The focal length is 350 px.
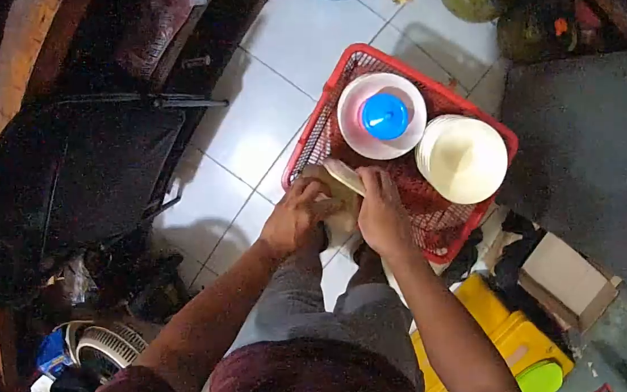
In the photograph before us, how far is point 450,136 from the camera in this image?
559mm

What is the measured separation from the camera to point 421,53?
3.907ft

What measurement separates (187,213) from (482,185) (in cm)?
116.3

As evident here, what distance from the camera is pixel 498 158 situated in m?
0.549

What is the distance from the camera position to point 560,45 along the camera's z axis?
3.012 ft

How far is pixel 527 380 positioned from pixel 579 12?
1.323m

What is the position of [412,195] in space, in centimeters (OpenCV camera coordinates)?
(22.5, -0.3, 77.2)

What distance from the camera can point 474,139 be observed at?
55.5 cm

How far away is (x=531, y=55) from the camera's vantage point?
1009 millimetres

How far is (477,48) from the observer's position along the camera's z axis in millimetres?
1134

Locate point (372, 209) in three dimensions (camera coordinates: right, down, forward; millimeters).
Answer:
(87, 19, 514)

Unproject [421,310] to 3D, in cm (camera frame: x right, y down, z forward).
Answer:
(13.2, 13.9, 39.7)

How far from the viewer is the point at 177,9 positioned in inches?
27.15

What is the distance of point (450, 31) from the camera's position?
3.730 feet
